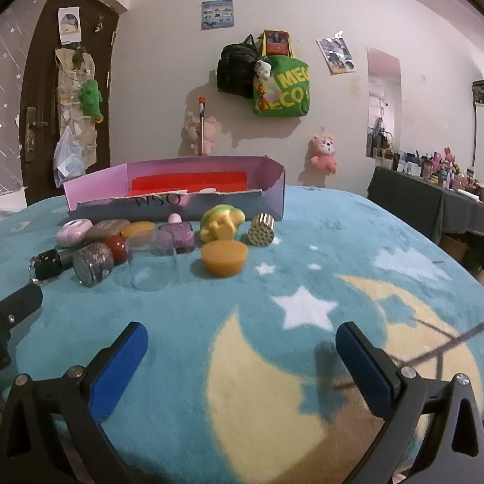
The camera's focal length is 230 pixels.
Input: Which is closer to where the photo was taken from, the gold cylinder at 261,229 or the purple box at 270,192?
Output: gold cylinder
Input: How far is the black bottle at 47,263 from me, looking through this camera (cm)? Digits only.
Output: 15.1
Input: Is the gold cylinder at 261,229 more than 6 cm wide, edge to edge? Answer yes or no.
Output: no
Input: the orange puck at 225,258 how wide
[cm] Digits only.
Output: 3.3
Input: From this vantage point, how far off is the blanket at 352,261 (cm)? Digits only.
Output: 19.5
Input: At what distance from the camera does the glitter jar at 95,263 appear (cm)? Digits only.
Output: 15.3
